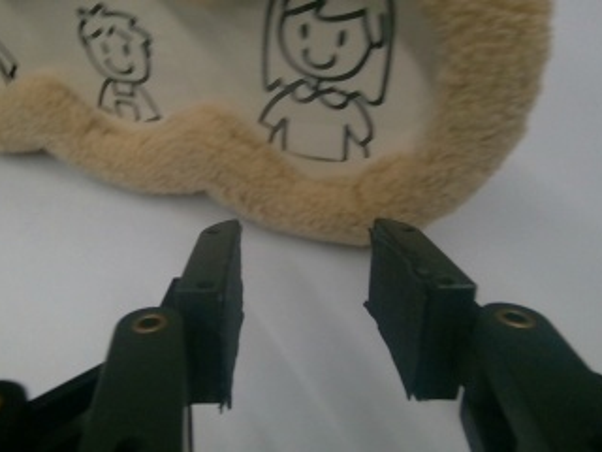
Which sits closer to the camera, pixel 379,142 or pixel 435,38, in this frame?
pixel 435,38
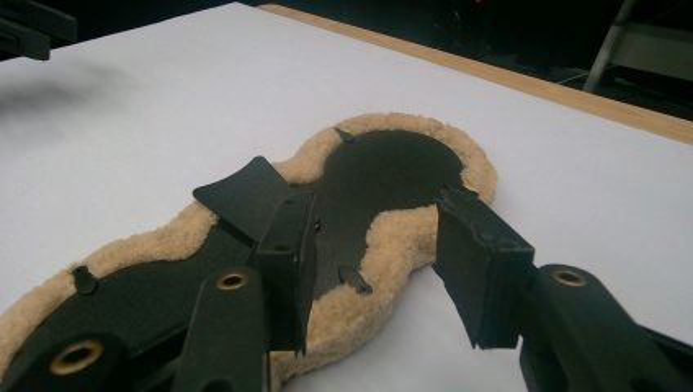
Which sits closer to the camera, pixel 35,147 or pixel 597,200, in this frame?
pixel 597,200
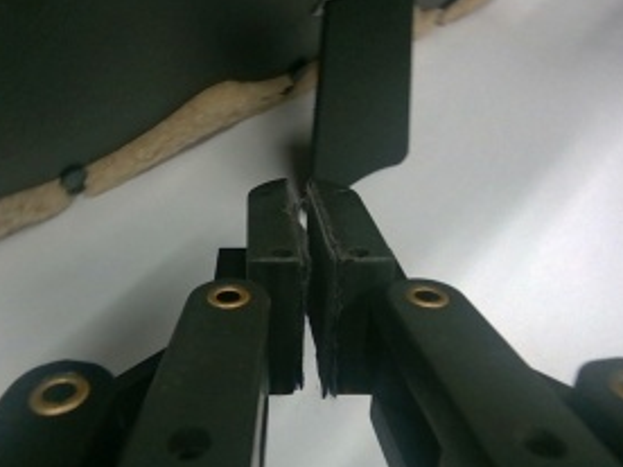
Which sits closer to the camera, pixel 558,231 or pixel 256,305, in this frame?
pixel 256,305
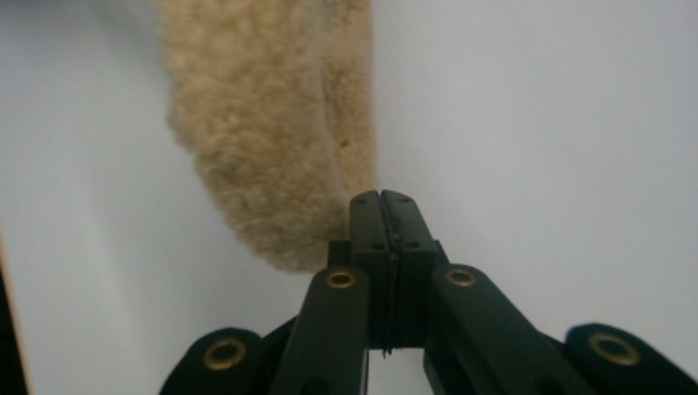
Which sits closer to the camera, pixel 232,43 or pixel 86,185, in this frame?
pixel 232,43
